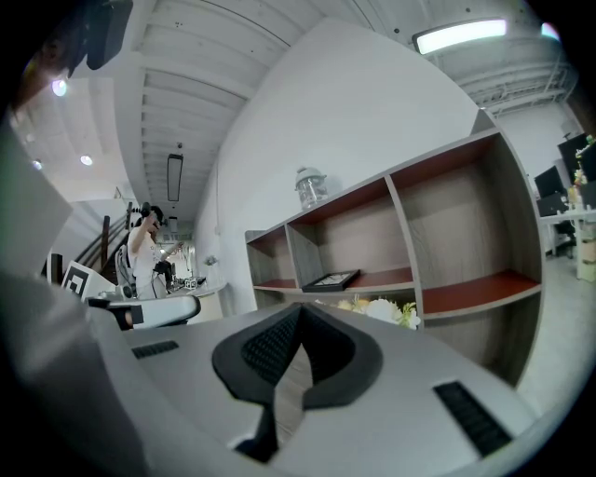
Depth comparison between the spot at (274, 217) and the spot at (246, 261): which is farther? the spot at (246, 261)
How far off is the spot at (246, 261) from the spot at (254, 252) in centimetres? ~35.9 cm
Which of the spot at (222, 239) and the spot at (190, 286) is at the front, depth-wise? the spot at (190, 286)
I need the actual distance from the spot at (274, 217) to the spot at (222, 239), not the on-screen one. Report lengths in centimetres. ~99.2 cm
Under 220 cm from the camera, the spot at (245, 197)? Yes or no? yes
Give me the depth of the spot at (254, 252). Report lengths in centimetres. ~66.7 cm
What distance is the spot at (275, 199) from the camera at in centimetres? ~71.6 cm
